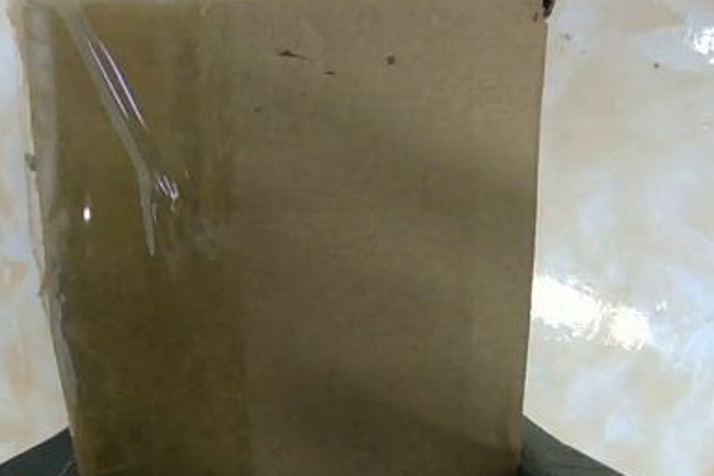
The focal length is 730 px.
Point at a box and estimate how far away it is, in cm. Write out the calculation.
Location: (281, 164)
Endpoints: (58, 359), (525, 359)
Size in the image = 525 − 58 = 467 px
Actual size ≈ 5.9 cm
Distance from the camera = focal length × actual size / size in the image = 730 × 5.9 / 467 = 9.2 cm
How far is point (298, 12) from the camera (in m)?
0.08
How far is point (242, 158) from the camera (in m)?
0.08
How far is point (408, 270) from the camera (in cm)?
8.9
